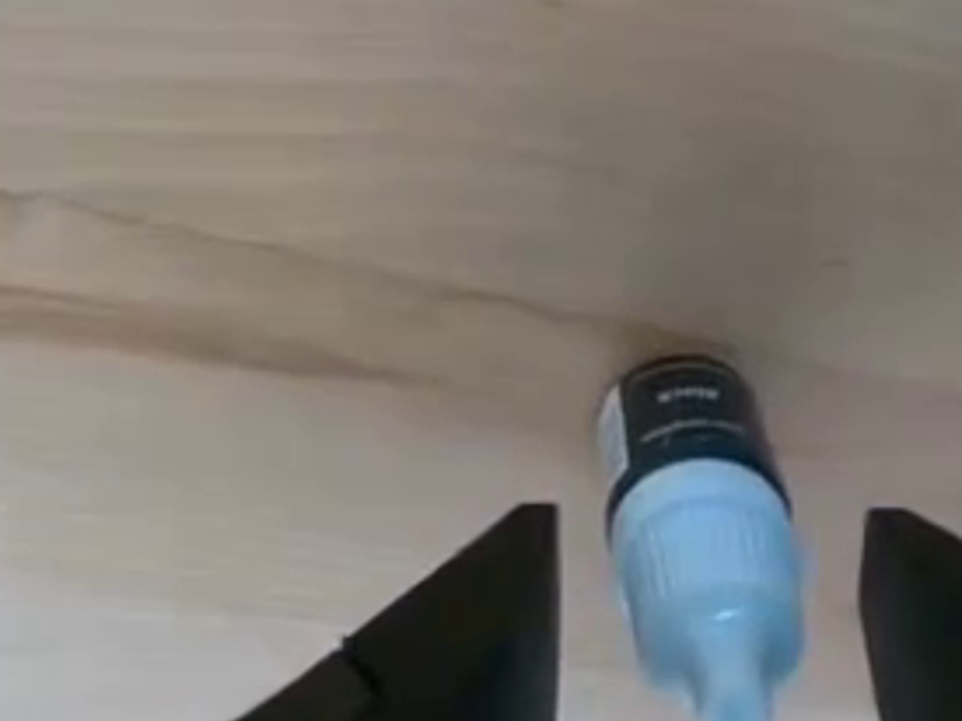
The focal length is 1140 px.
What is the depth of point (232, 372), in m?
0.127
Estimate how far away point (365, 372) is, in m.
0.127
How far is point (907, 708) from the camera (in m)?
0.094
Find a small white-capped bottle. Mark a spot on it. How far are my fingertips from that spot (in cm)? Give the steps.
Where the fingertips would meet: pixel (730, 558), depth ≈ 10.9 cm
Small white-capped bottle: pixel (704, 547), depth ≈ 9.9 cm
Forward = object depth − fingertip depth = 9.9 − 10.9 = -1.0 cm
Right of the fingertips ≈ -0.3 cm
Down from the fingertips ≈ -0.3 cm
Distance = √(forward² + right² + down²) = √((-1.0)² + (-0.3)² + (-0.3)²) = 1.1 cm
